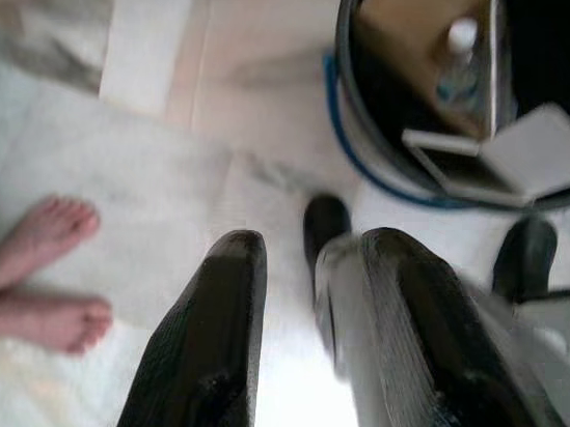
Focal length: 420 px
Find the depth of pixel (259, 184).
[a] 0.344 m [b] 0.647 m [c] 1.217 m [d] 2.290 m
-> [b] 0.647 m
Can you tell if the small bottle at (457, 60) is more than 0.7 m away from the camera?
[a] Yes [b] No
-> [b] No
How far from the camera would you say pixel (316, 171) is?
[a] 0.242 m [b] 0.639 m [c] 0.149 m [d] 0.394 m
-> [b] 0.639 m
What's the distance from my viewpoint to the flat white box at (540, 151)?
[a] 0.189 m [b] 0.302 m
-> [b] 0.302 m
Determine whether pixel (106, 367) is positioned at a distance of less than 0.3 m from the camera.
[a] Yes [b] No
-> [b] No
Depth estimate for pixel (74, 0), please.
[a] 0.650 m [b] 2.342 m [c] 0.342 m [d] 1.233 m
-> [a] 0.650 m
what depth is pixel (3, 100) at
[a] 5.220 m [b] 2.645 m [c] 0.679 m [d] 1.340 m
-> [c] 0.679 m
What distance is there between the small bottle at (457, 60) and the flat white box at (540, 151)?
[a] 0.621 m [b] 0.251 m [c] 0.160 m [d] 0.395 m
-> [b] 0.251 m
